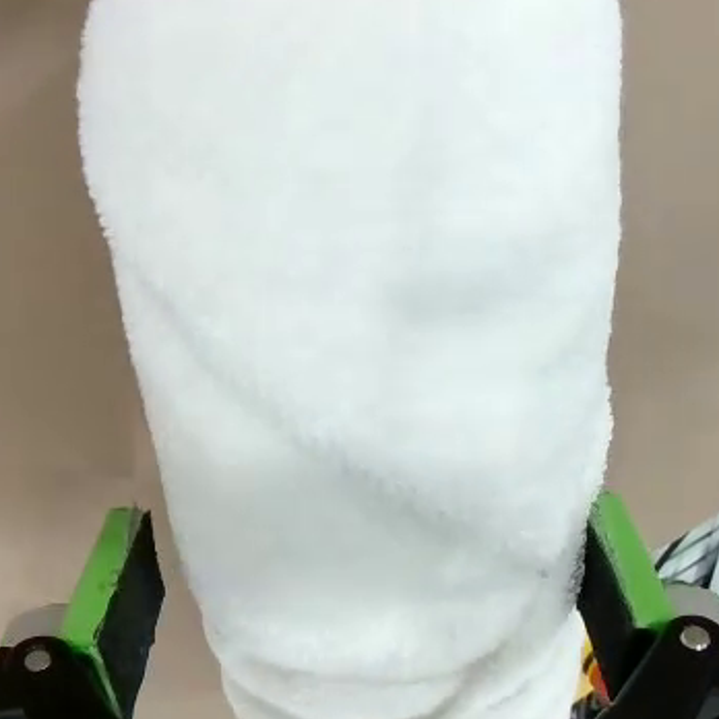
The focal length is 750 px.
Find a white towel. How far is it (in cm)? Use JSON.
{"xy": [350, 81], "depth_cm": 8.9}
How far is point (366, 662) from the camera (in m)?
0.117
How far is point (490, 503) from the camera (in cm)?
11.2
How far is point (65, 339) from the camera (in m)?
0.152
